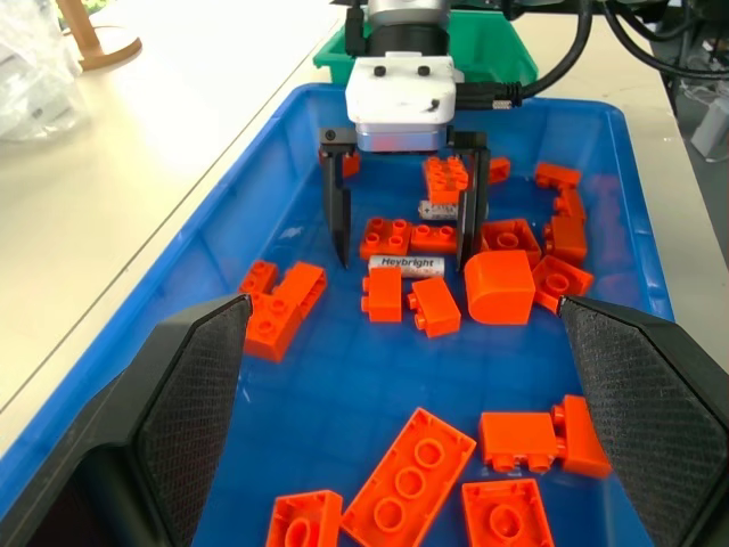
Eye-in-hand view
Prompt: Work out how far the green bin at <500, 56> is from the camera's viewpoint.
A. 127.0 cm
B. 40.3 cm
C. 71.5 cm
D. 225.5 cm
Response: B.

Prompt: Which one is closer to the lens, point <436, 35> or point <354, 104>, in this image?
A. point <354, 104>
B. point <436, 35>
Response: A.

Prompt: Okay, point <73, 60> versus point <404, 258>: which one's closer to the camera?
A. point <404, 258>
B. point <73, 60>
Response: A.

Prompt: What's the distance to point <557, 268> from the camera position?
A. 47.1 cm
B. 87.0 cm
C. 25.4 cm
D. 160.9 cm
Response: C.

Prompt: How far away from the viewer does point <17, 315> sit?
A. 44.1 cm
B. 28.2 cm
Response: B.

